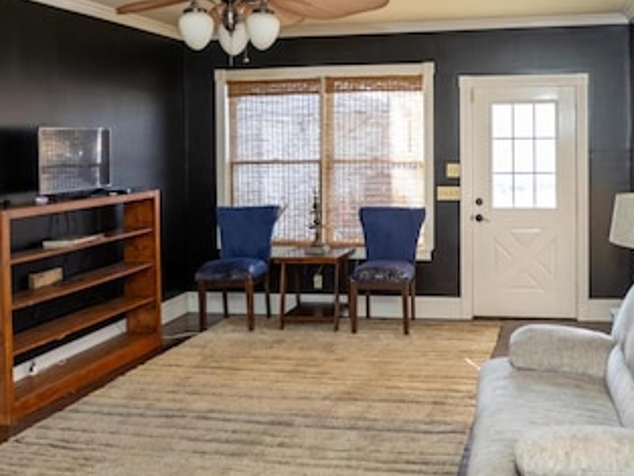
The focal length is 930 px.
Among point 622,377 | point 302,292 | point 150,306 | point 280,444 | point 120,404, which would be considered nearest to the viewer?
point 622,377

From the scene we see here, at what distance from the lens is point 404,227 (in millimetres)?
7443

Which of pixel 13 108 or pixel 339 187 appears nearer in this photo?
pixel 13 108

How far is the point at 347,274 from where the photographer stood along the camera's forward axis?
317 inches

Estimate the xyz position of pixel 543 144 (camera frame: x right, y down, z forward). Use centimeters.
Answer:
(188, -77, 763)

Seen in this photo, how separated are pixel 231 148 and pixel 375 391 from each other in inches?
139

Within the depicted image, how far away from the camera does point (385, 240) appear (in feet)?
24.5

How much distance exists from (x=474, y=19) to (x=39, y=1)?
3.29 meters

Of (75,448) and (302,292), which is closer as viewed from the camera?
(75,448)

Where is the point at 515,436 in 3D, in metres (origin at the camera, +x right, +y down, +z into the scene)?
(0.68, 0.68, 3.08)

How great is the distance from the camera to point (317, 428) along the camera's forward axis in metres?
4.67

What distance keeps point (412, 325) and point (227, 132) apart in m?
2.36

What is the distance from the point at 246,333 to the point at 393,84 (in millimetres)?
2441

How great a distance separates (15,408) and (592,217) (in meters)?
4.69

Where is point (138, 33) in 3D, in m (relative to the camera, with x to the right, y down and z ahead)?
(-1.37, -1.58, 7.49)

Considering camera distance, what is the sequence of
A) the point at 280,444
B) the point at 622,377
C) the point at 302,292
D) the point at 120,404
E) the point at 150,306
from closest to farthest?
the point at 622,377, the point at 280,444, the point at 120,404, the point at 150,306, the point at 302,292

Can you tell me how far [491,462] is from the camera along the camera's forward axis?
2883 mm

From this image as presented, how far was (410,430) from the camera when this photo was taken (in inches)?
180

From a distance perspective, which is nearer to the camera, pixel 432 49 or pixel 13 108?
pixel 13 108

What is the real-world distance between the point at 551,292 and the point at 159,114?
3.58 meters

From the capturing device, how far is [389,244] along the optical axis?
747 centimetres

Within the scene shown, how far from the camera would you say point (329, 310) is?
775 cm

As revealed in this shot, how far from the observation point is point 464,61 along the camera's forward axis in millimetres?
7702
